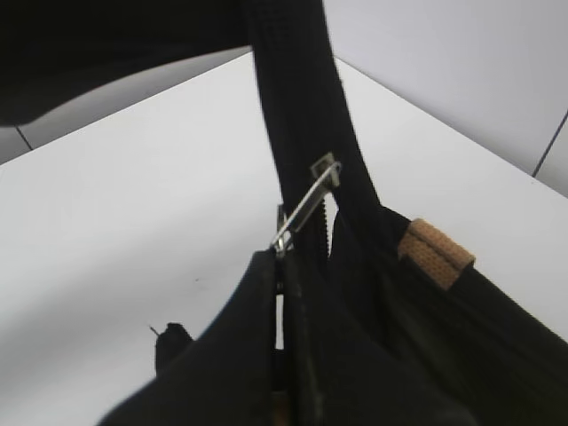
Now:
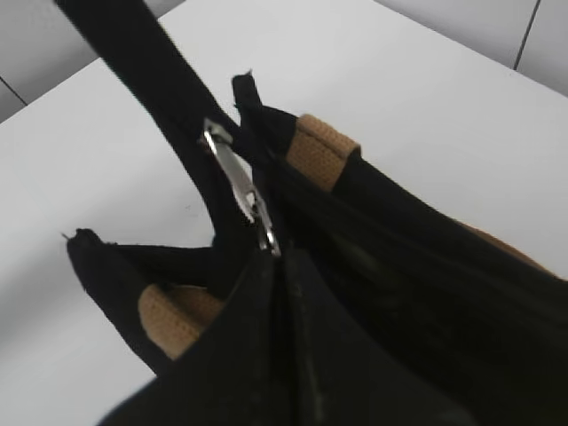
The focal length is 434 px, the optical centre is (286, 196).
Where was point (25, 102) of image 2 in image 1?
[31, 146]
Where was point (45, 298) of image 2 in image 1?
[26, 366]
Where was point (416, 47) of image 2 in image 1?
[440, 145]
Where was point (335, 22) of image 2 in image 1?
[361, 111]
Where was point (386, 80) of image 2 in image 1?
[411, 172]
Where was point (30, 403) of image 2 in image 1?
out of view
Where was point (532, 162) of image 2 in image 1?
[560, 273]
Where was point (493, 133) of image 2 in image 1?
[519, 238]
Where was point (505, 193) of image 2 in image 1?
[535, 301]
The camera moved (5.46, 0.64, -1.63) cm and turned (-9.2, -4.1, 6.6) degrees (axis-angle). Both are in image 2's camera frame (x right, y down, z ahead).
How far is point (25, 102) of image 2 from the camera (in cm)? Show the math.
Same point in image 1: (31, 146)
Lens distortion: small
Corrected for the turn = (31, 146) rotated by (9.2, 4.1, -6.6) degrees = (57, 105)
Parallax in x = 57 - 25 = 32 px
Pixels from centre = 57 - 286 = -229 px
Depth = (focal length * move right - pixels from centre * move ahead) / parallax = (434 * 5.46 - (-229) * (-1.63)) / 32 = (2369.64 - 373.27) / 32 = 1996.37 / 32 = 62.4 cm
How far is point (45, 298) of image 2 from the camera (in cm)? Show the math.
Same point in image 1: (26, 366)
Lens distortion: small
Corrected for the turn = (26, 366) rotated by (9.2, 4.1, -6.6) degrees = (94, 309)
Parallax in x = 94 - 45 = 49 px
Pixels from centre = 94 - 286 = -192 px
Depth = (focal length * move right - pixels from centre * move ahead) / parallax = (434 * 5.46 - (-192) * (-1.63)) / 49 = (2369.64 - 312.96) / 49 = 2056.68 / 49 = 42.0 cm
